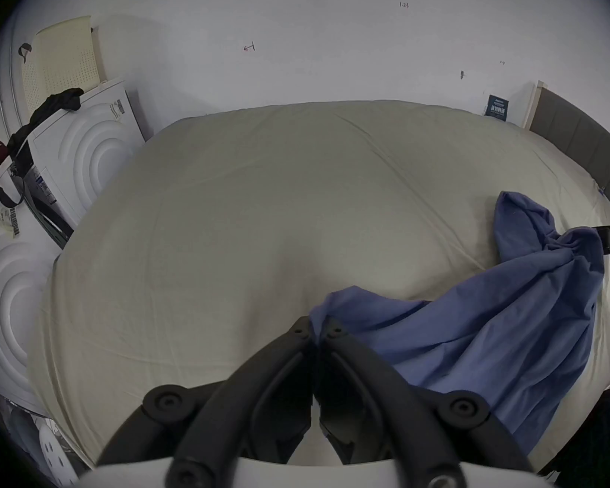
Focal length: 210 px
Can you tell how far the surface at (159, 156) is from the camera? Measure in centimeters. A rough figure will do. Around 51 cm
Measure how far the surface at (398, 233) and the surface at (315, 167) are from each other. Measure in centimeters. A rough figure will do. Around 20 cm
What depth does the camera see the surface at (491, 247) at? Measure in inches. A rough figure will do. Around 9 in
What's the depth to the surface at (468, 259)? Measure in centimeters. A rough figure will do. Around 22 cm
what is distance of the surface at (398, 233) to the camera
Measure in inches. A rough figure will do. Around 10 in
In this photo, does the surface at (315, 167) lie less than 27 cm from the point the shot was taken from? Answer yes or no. No
